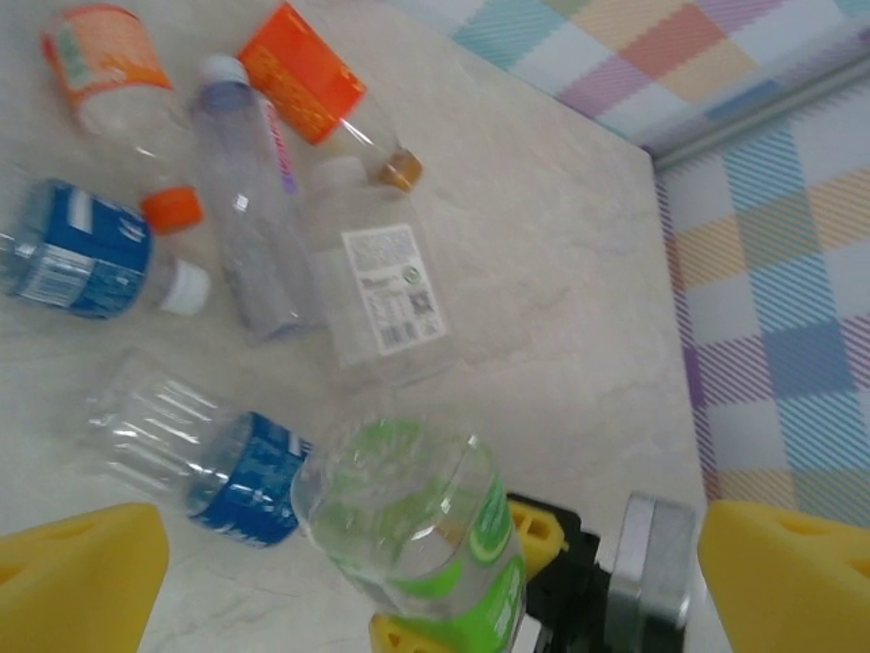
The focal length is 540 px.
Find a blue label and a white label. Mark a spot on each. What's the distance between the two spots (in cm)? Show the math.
Blue label: at (252, 510), depth ≈ 27.1 cm
White label: at (394, 285), depth ≈ 36.5 cm
Difference in the image plane ≈ 14.0 cm
Depth difference = 36.5 - 27.1 = 9.4 cm
Distance = √(difference in the image plane² + depth difference²) = √(14.0² + 9.4²) = 16.9 cm
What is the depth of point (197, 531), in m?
0.302
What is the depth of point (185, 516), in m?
0.300
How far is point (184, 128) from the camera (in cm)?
30.1
